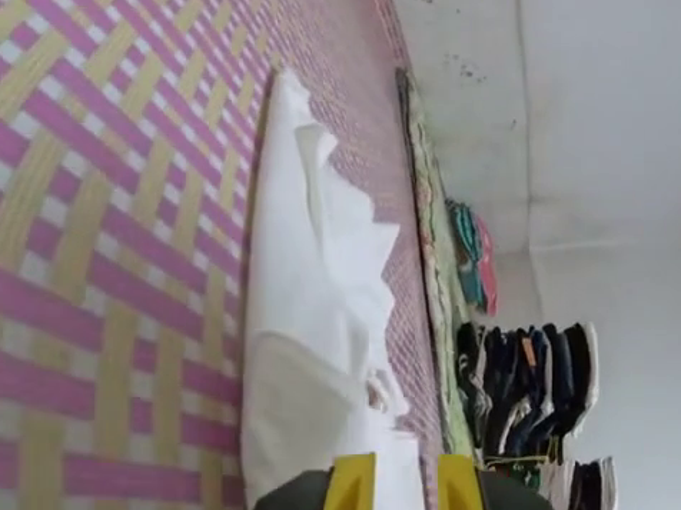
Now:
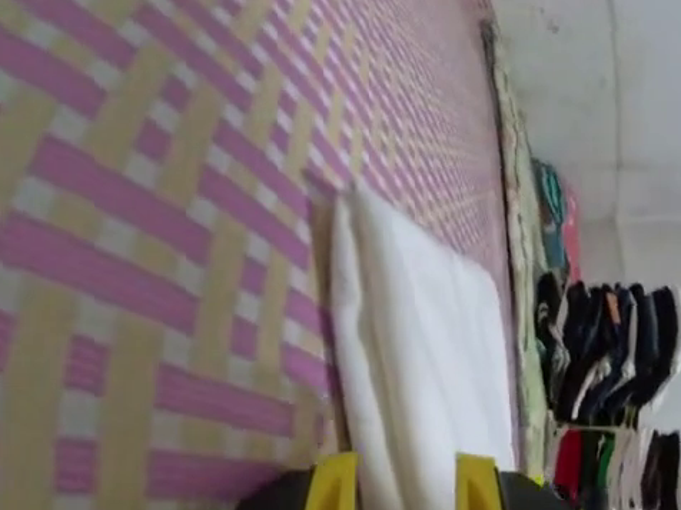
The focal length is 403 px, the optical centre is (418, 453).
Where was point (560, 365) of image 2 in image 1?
[482, 410]
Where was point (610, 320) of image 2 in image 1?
[526, 364]
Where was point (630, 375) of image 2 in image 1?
[549, 411]
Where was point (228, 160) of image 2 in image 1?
[195, 394]
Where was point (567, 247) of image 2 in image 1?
[483, 283]
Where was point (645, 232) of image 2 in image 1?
[558, 260]
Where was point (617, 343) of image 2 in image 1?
[534, 385]
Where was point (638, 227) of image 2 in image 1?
[551, 256]
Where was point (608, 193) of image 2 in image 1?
[521, 226]
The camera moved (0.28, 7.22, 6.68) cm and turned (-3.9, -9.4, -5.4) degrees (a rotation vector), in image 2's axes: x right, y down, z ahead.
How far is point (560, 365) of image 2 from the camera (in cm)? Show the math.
Same point in image 1: (482, 410)
Lens distortion: too large to triangulate
Depth by eye ≈ 116.6 cm
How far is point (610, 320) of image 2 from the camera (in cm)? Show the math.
Same point in image 1: (526, 364)
Lens distortion: too large to triangulate
Depth by eye ≈ 110.9 cm
